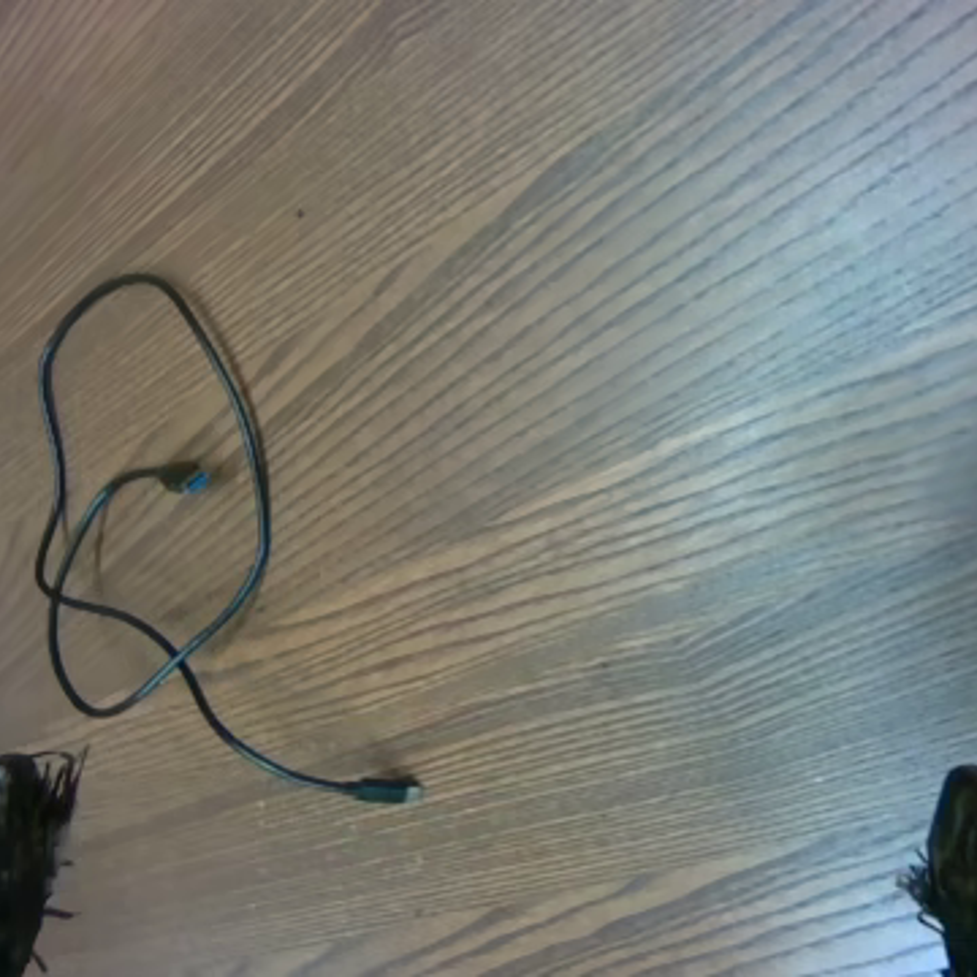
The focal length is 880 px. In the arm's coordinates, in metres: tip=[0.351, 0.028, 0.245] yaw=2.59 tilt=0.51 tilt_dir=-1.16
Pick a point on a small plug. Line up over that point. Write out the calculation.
Small plug: pixel (180, 476)
Where the gripper would land: (803, 490)
Error right in the image ≈ -0.309 m
Error up in the image ≈ -0.014 m
Image right, in the arm's axes = (cos(yaw), sin(yaw)) = (cos(2.59), sin(2.59)) = (-0.852, 0.524)
Image up, in the arm's axes = (-sin(yaw), cos(yaw)) = (-0.524, -0.852)
Move = error right * image right + error up * image up = -0.309 * (-0.852, 0.524) + (-0.014) * (-0.524, -0.852) = (0.271, -0.150) m
New position = tip + move = (0.351, 0.028) + (0.271, -0.150) = (0.622, -0.122) m
Distance to move = sqrt(0.271^2 + (-0.150)^2) = 0.310 m
Lined up before moving (within 0.02 m)? 0.310 >= 0.02, so no
